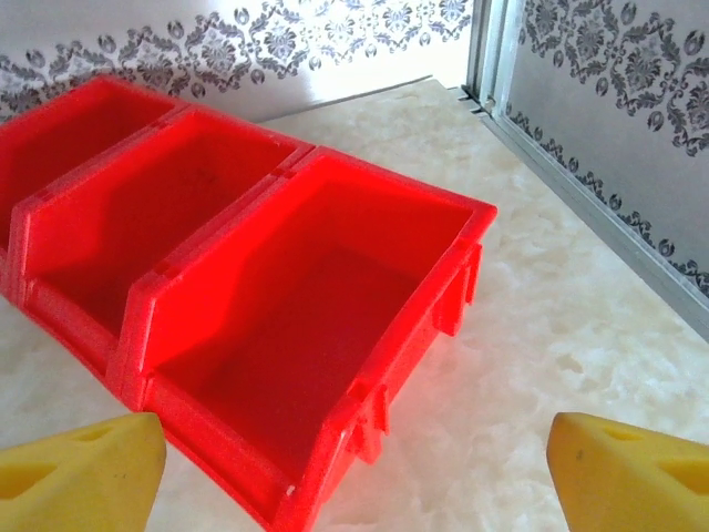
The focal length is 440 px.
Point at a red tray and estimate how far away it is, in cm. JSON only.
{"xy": [255, 283], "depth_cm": 26.1}
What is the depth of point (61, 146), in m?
0.355
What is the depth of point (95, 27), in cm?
36.5
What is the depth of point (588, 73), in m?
0.369
